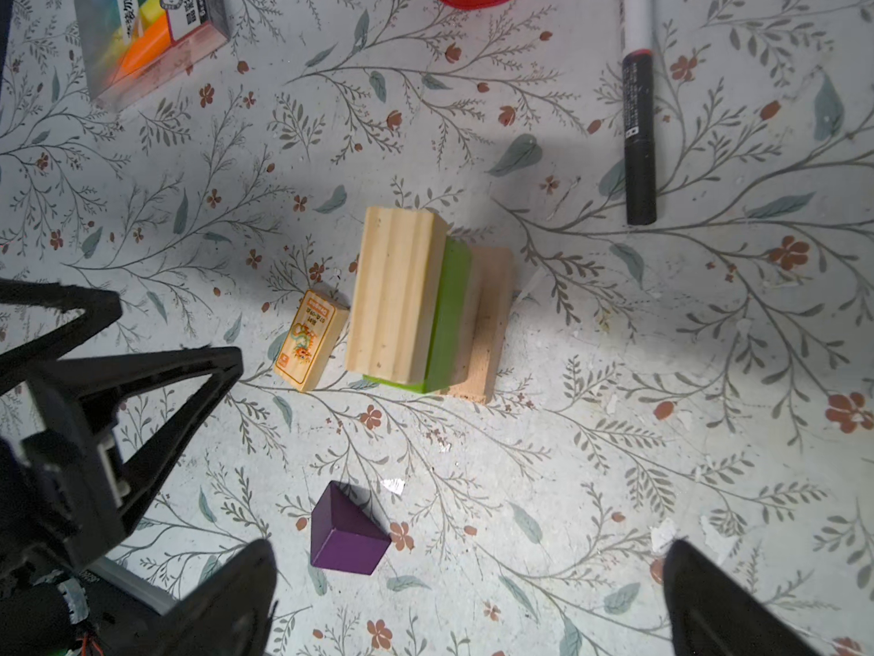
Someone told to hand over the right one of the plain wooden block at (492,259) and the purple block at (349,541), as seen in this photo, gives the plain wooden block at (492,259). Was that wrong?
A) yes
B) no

B

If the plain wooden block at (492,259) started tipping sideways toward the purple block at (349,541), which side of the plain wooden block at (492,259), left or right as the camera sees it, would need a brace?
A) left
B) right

A

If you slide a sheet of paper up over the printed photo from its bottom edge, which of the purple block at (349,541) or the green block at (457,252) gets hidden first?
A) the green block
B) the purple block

B

